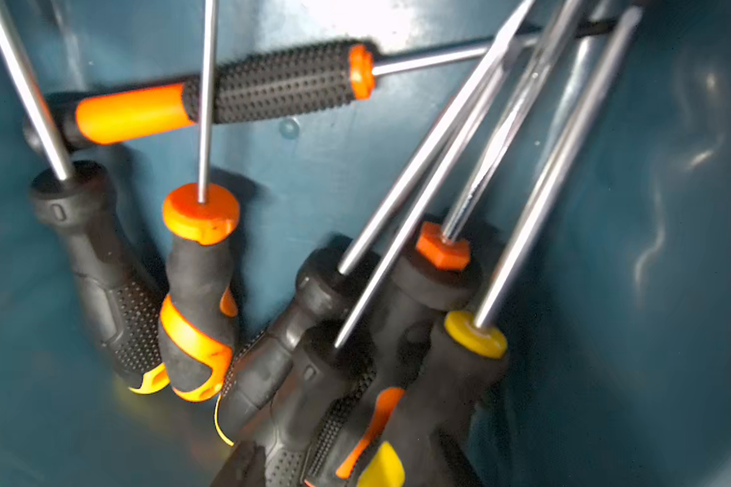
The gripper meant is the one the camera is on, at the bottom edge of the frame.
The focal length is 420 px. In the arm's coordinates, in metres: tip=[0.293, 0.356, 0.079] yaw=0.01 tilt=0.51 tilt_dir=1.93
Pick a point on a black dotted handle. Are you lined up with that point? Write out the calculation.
Black dotted handle: pixel (296, 455)
Going straight down, the gripper lands at: (362, 417)
Offset right in the picture ≈ -0.018 m
Offset up in the picture ≈ -0.008 m
Picture right, in the arm's axes = (cos(yaw), sin(yaw)) = (cos(0.01), sin(0.01)) = (1.000, 0.010)
Picture up, in the arm's axes = (-sin(yaw), cos(yaw)) = (-0.010, 1.000)
Move = offset right × picture right + offset up × picture up = -0.018 × (1.000, 0.010) + (-0.008) × (-0.010, 1.000) = (-0.018, -0.008) m
Target = tip + move = (0.293, 0.356) + (-0.018, -0.008) = (0.275, 0.348) m
Length of the move = √((-0.018)² + (-0.008)²) = 0.01970 m
Lined up (within 0.02 m)? 0.01970 < 0.02, so yes
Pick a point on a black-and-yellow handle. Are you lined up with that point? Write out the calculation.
Black-and-yellow handle: pixel (403, 455)
Going straight down, the gripper lands at: (362, 417)
Offset right in the picture ≈ 0.013 m
Offset up in the picture ≈ 0.000 m
Picture right, in the arm's axes = (cos(yaw), sin(yaw)) = (cos(0.01), sin(0.01)) = (1.000, 0.010)
Picture up, in the arm's axes = (-sin(yaw), cos(yaw)) = (-0.010, 1.000)
Move = offset right × picture right + offset up × picture up = 0.013 × (1.000, 0.010) + 0.000 × (-0.010, 1.000) = (0.013, 0.000) m
Target = tip + move = (0.293, 0.356) + (0.013, 0.000) = (0.306, 0.356) m
Length of the move = √(0.013² + 0.000²) = 0.013 m
Lined up (within 0.02 m)? 0.013 < 0.02, so yes
